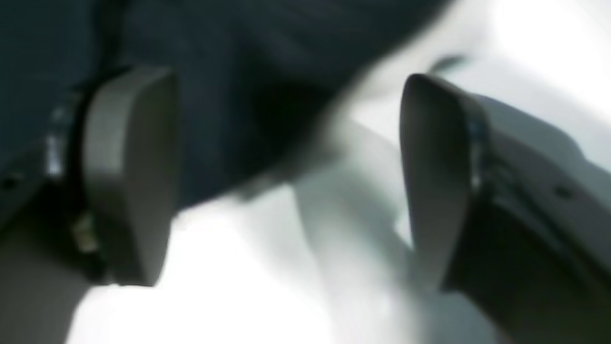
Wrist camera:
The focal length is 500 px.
The spot at (531,34) is how far from the camera (cm)? Format: JSON -> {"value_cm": 10.9}
Find the distance between the spot at (200,145) and the camera. In cm, please. Format: JSON -> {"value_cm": 16.3}
Camera distance of the spot at (234,201) (cm)? Format: JSON -> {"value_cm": 16.1}
What's the z-distance of the spot at (336,162) from the camera (cm)? Format: JSON -> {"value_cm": 13.9}
Please tell me the depth of the spot at (428,211) as seen from the camera. In cm, please. Format: JSON -> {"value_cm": 9.6}
Tell me how far into the scene the spot at (35,300) sits, measured from the camera. In cm, please. Format: JSON -> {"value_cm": 7.5}
